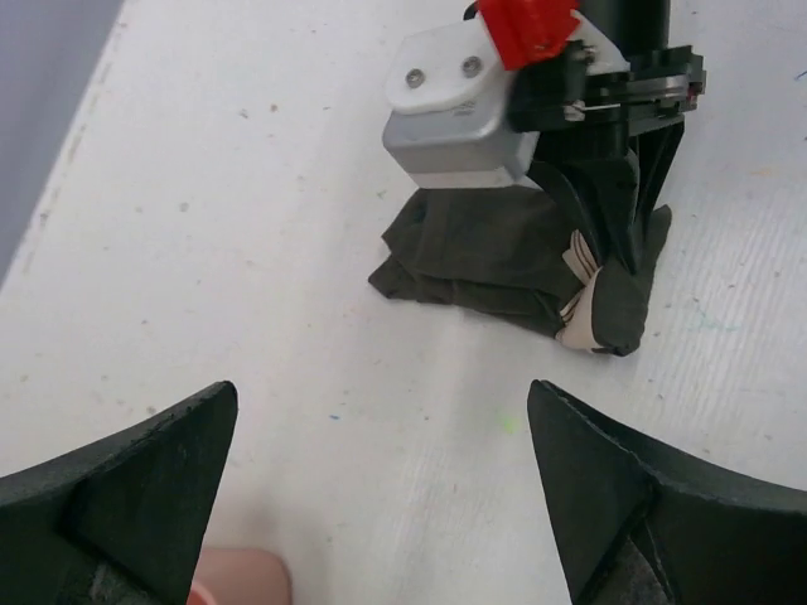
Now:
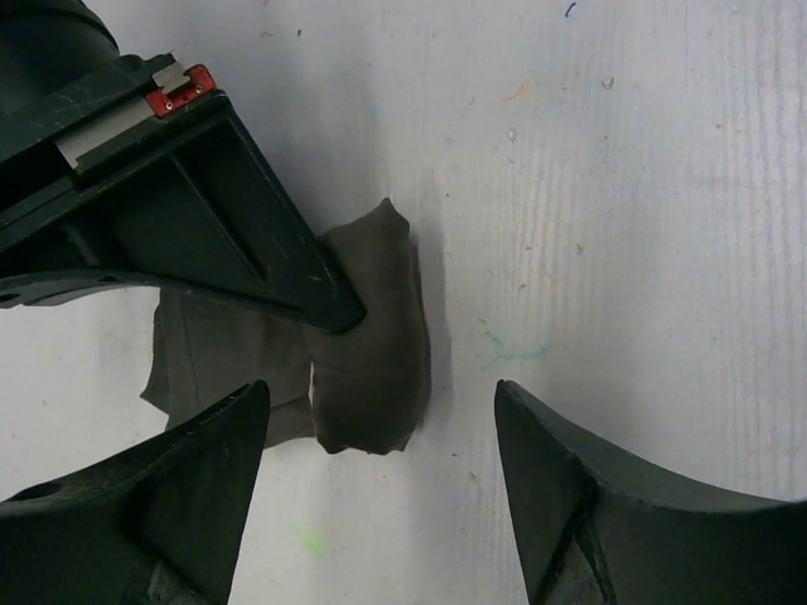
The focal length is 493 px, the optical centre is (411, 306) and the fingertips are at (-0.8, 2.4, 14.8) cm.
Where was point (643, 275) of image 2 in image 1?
out of view
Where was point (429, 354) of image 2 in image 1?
[647, 311]
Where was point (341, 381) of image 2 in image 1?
[610, 303]
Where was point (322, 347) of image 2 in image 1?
[611, 275]
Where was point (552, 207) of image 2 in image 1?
[765, 244]
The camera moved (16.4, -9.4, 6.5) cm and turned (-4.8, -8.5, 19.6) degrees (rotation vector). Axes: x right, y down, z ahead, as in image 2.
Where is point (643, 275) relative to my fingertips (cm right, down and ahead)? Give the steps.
Same point in image 1: out of view, so can't triangulate
Estimated depth ≈ 16.4 cm
Right of the camera = (x − centre x) × depth ÷ focal length = (643 − 411) × 16.4 ÷ 493 = 7.7 cm
Down from the camera = (y − centre y) × depth ÷ focal length = (275 − 306) × 16.4 ÷ 493 = -1.0 cm
Offset = (right, down, depth) − fingertips = (7.7, -1.0, 16.4) − (-0.8, 2.4, 14.8) = (8.5, -3.4, 1.6) cm
Between the fingers? no
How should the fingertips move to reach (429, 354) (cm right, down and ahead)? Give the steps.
Same point in image 1: (647, 311)
Lens distortion: small
Corrected for the turn = (647, 311) rotated by (4.8, 8.5, -19.6) degrees = (725, 168)
Shift in x = 725 − 429 = 296 px
Pixels from centre = 725 − 411 = 314 px
Depth = (focal length × move right − pixels from centre × move ahead) ÷ shift = (493 × 16.4 − 314 × 6.5) ÷ 296 = (8085.2 − 2041) ÷ 296 = 6044.2 ÷ 296 = 20.4 cm
Right of the camera = (x − centre x) × depth ÷ focal length = (429 − 411) × 20.4 ÷ 493 = 0.7 cm
Down from the camera = (y − centre y) × depth ÷ focal length = (354 − 306) × 20.4 ÷ 493 = 2.0 cm
Offset = (right, down, depth) − fingertips = (0.7, 2.0, 20.4) − (-0.8, 2.4, 14.8) = (1.5, -0.4, 5.6) cm
Between the fingers? no
